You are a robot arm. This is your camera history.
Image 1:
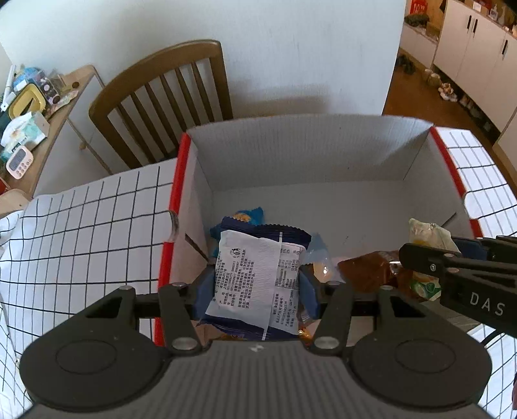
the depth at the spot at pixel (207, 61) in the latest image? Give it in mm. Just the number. 660
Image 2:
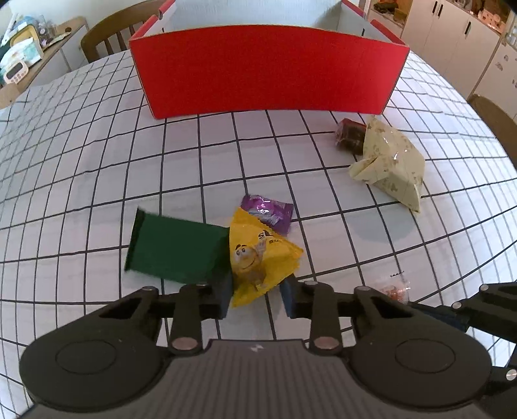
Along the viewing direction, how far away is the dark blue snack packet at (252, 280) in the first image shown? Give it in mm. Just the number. 138
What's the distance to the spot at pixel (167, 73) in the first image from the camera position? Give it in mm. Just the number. 636
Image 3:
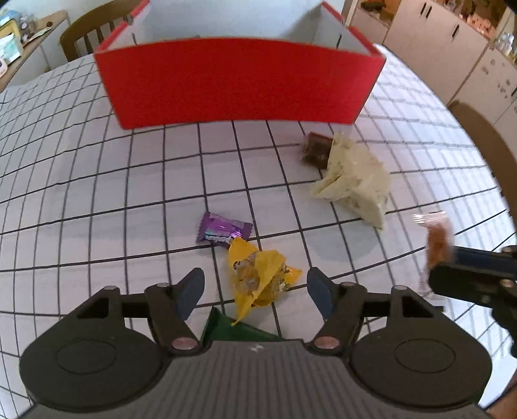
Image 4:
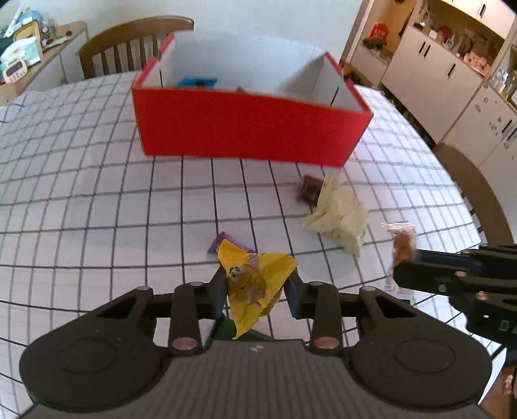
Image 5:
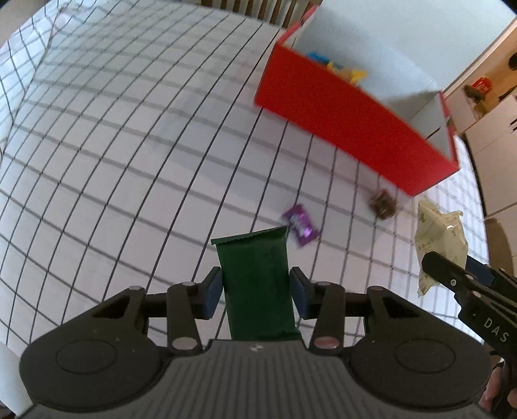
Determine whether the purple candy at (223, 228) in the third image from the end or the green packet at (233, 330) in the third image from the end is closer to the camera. green packet
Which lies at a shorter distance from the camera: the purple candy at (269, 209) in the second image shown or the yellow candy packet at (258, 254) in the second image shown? yellow candy packet
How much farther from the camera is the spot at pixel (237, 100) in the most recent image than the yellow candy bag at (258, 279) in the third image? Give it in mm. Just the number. 165
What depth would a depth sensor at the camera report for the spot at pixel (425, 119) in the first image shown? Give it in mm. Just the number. 1402
